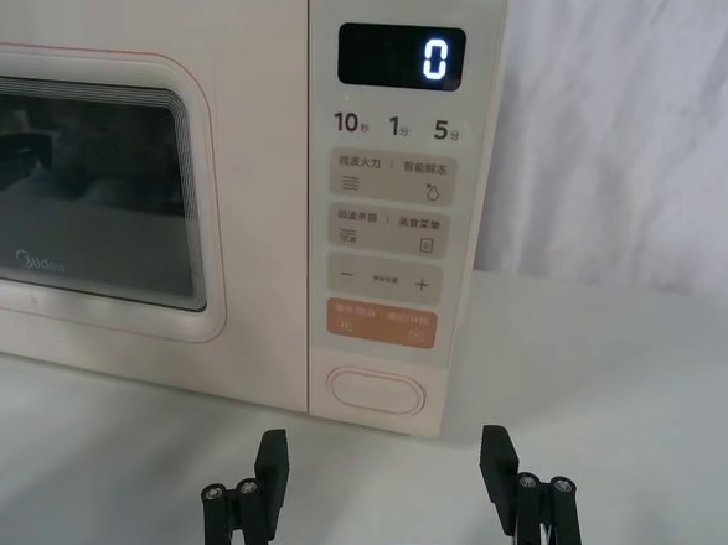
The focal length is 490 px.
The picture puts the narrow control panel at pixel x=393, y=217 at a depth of 233 mm.
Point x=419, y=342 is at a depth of 260 mm.
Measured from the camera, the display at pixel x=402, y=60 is 204 mm away.
